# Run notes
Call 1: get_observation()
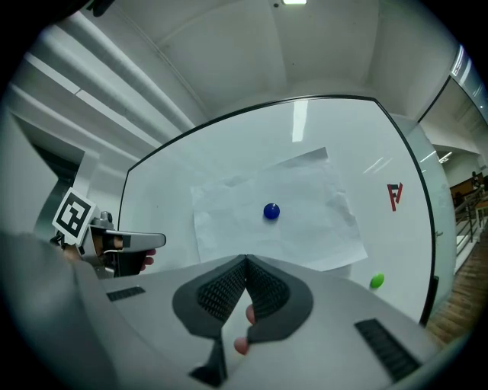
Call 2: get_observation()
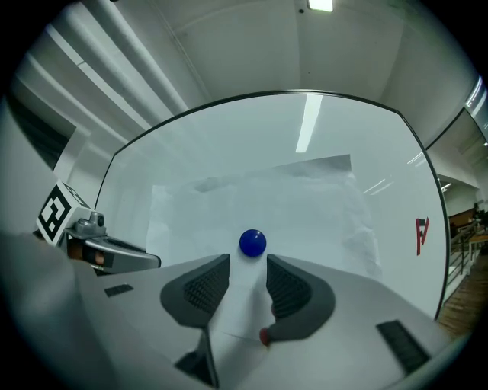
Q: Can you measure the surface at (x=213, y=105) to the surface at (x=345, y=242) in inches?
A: That's roughly 14.5 in.
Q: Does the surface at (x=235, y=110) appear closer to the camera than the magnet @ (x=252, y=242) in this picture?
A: no
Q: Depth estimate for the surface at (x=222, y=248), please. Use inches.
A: Maybe 5.0 in.
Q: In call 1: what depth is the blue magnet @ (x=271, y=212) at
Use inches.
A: Depth: 8.0 in.
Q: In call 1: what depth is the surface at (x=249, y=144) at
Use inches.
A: Roughly 10.6 in from the viewpoint.
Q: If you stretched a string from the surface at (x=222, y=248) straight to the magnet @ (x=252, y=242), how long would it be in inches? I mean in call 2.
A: They're about 1.5 in apart.
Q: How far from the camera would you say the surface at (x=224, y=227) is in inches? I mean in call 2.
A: It's 5.3 in away.
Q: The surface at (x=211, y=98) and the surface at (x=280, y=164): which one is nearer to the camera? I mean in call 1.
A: The surface at (x=280, y=164) is closer to the camera.
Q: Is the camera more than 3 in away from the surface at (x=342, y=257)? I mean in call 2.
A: yes
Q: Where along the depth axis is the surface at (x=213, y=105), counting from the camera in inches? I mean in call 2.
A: 9.5 in, roughly.
